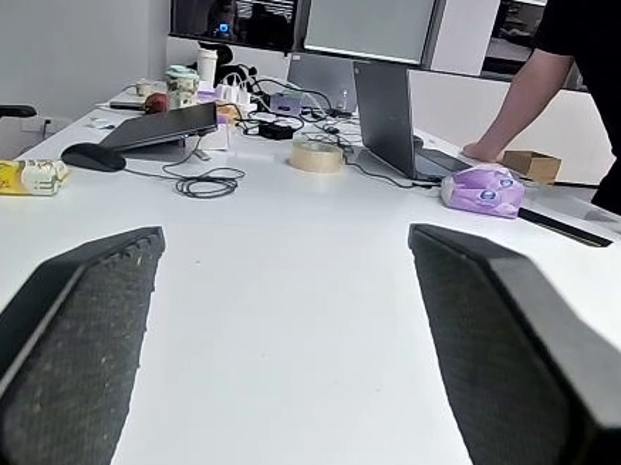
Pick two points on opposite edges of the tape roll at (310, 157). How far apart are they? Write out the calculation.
True size ≈ 11.1 cm
Opposite edges: (291, 153), (343, 162)
Size in pixels = √((343 - 291)² + (162 - 153)²) = 53 px
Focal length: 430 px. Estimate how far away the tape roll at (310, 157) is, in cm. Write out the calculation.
Distance = focal length · true size / size in pixels = 430 · 11.1 / 53 = 90.1 cm
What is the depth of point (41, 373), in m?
0.057
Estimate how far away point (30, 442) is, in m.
0.054
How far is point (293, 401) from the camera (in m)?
0.302
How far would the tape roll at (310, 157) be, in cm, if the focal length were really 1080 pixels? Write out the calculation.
Distance = focal length · true size / size in pixels = 1080 · 11.1 / 53 = 226.2 cm
